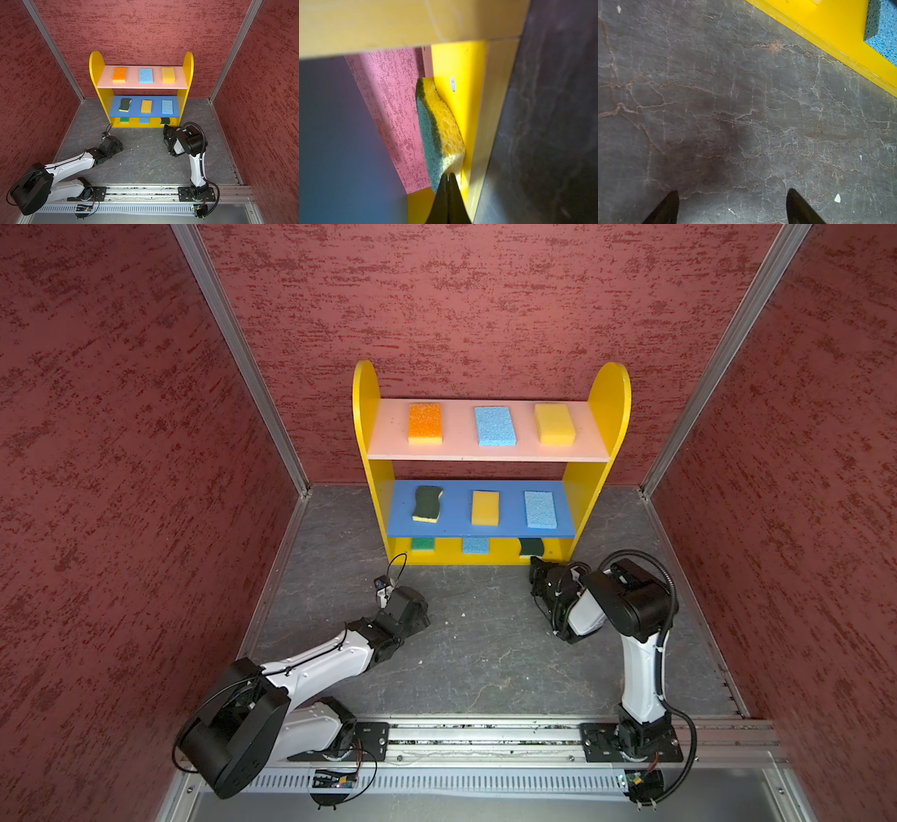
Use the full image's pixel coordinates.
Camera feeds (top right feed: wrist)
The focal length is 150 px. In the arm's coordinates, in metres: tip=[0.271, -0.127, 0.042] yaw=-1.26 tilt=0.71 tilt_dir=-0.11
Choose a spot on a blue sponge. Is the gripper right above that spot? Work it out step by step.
Blue sponge: pixel (891, 22)
Going straight down, the gripper lands at: (716, 183)
Gap right in the picture ~ 0.222 m
Gap up in the picture ~ 0.174 m
Picture right, in the arm's axes = (cos(yaw), sin(yaw)) = (cos(-1.26), sin(-1.26)) = (0.306, -0.952)
Picture up, in the arm's axes = (-sin(yaw), cos(yaw)) = (0.952, 0.306)
Move = gap right * picture right + gap up * picture up = 0.222 * (0.306, -0.952) + 0.174 * (0.952, 0.306) = (0.234, -0.158) m
New position = tip + move = (0.271, -0.127) + (0.234, -0.158) = (0.505, -0.285) m
Length of the move = sqrt(0.234**2 + (-0.158)**2) = 0.282 m
Lined up (within 0.02 m)? 0.282 >= 0.02, so no
